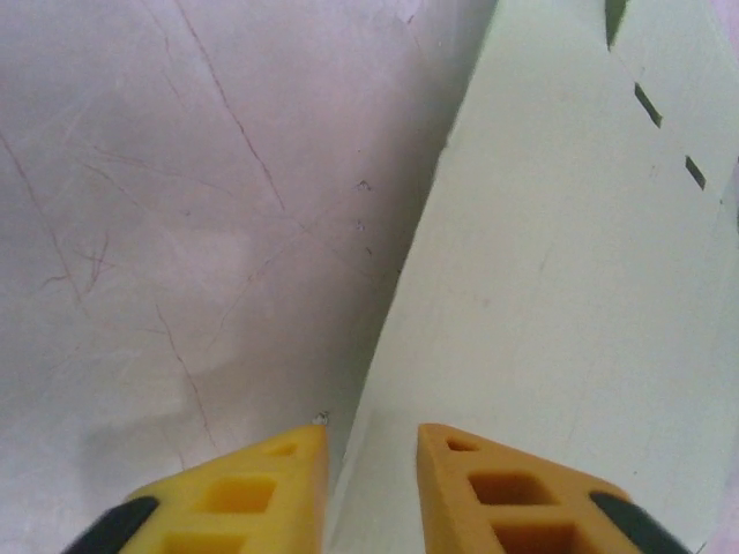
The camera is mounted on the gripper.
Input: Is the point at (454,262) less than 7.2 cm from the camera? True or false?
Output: False
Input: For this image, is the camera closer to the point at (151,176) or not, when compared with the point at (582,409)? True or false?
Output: True
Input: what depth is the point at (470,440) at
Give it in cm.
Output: 8.1
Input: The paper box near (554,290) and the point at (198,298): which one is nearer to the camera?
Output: point at (198,298)
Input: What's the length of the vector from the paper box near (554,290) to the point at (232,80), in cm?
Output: 11.3
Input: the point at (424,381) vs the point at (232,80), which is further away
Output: point at (424,381)
